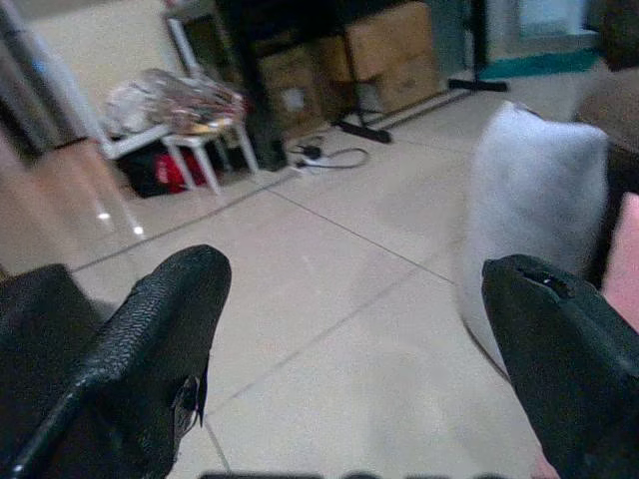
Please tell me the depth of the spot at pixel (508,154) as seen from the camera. Along the camera's viewing axis, the spot at pixel (508,154) is 55.3 cm out.
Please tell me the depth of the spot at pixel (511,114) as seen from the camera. Along the camera's viewing axis, the spot at pixel (511,114) is 61.4 cm out.
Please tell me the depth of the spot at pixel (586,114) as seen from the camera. Along the camera's viewing axis, the spot at pixel (586,114) is 57.5 cm out.
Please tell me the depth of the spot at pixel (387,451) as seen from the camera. Along the camera's viewing axis, the spot at pixel (387,451) is 63.2 cm out.
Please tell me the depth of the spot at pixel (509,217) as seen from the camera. Along the camera's viewing axis, the spot at pixel (509,217) is 55.6 cm out.
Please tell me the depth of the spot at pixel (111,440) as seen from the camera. Along the camera's viewing axis, the spot at pixel (111,440) is 6.1 cm out.
